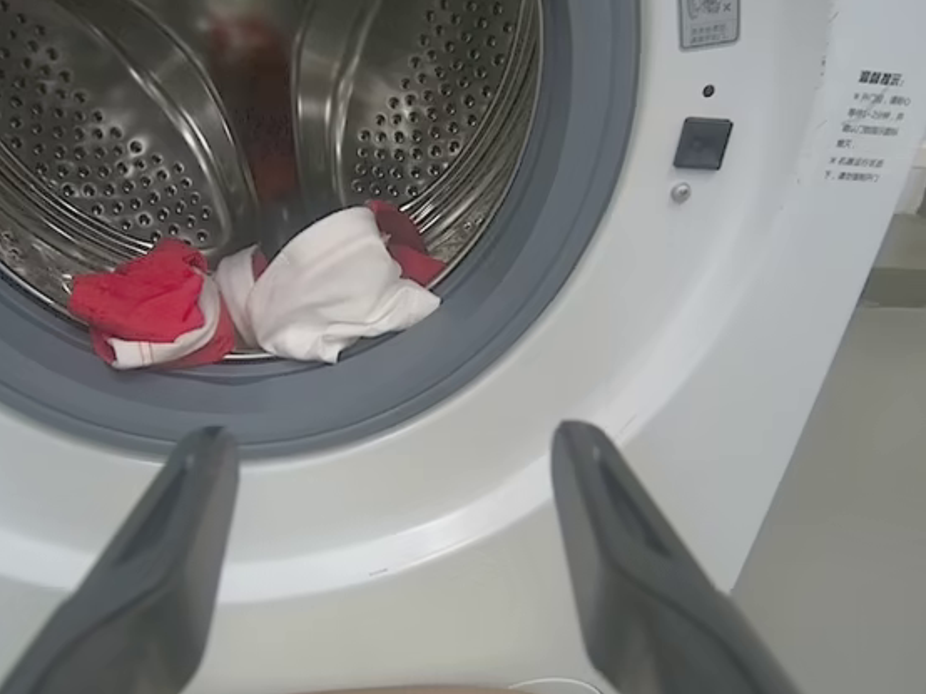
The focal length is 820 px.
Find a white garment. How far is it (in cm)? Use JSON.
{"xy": [328, 298], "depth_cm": 44.0}
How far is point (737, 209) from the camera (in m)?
0.37
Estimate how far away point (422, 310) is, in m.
0.43
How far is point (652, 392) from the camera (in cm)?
40.1
